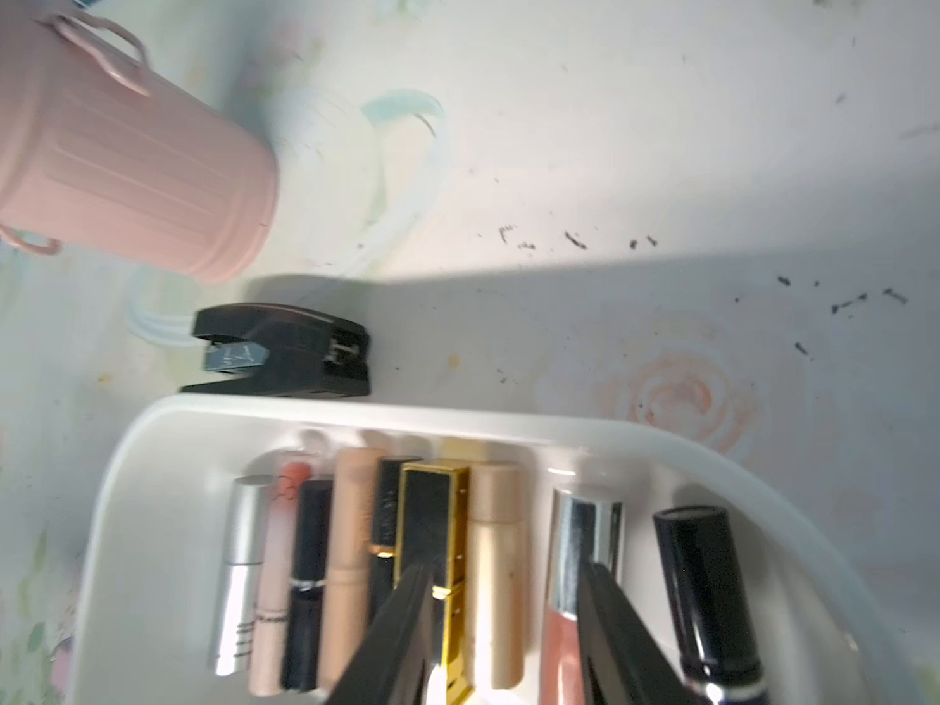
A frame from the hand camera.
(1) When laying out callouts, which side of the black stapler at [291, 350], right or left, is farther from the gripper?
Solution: Left
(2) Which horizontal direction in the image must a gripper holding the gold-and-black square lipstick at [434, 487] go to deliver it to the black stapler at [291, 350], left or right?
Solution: Left
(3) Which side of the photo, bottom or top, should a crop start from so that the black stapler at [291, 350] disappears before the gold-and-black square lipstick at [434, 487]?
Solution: Top
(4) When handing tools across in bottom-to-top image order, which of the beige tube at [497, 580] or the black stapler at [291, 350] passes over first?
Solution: The beige tube
